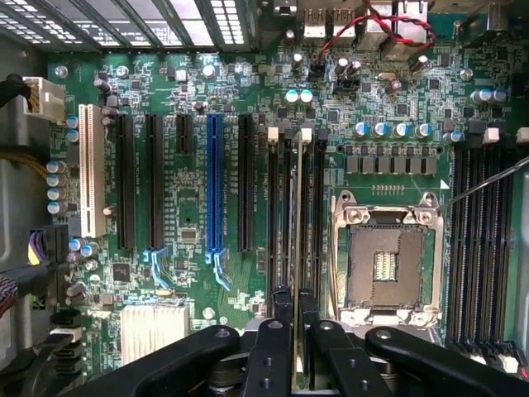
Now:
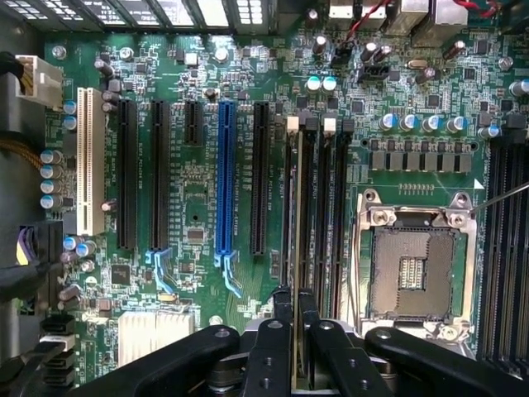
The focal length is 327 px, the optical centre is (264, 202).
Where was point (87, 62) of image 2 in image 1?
[86, 80]
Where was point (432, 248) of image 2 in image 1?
[403, 243]
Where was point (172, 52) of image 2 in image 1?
[163, 69]
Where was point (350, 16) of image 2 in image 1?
[323, 35]
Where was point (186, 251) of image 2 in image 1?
[180, 250]
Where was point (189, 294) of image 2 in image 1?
[184, 288]
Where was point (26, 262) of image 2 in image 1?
[37, 262]
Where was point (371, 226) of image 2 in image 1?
[347, 224]
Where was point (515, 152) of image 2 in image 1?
[476, 155]
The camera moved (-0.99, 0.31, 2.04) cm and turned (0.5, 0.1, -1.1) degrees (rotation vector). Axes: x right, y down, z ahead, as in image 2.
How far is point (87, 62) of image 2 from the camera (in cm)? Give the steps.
Same point in image 1: (86, 80)
Lens distortion: small
Without the rotation = (86, 80) rotated by (-0.5, -0.1, 1.1) degrees = (88, 80)
Shift in y = 80 - 62 = 18 px
Pixels from centre = 80 - 202 = -122 px
Depth = (focal length * move down - pixels from centre * move ahead) / shift = (327 * 0.31 - (-122) * 2.04) / 18 = (101.37 - (-248.88)) / 18 = 350.25 / 18 = 19.5 cm
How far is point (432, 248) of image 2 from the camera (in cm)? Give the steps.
Same point in image 1: (403, 243)
Lens distortion: small
Without the rotation = (403, 243) rotated by (-0.5, -0.1, 1.1) degrees = (402, 249)
Shift in x = 402 - 432 = -30 px
Pixels from centre = 402 - 264 = 138 px
Depth = (focal length * move right - pixels from centre * move ahead) / shift = (327 * (-0.99) - 138 * 2.04) / (-30) = (-323.73 - 281.52) / (-30) = -605.25 / (-30) = 20.2 cm
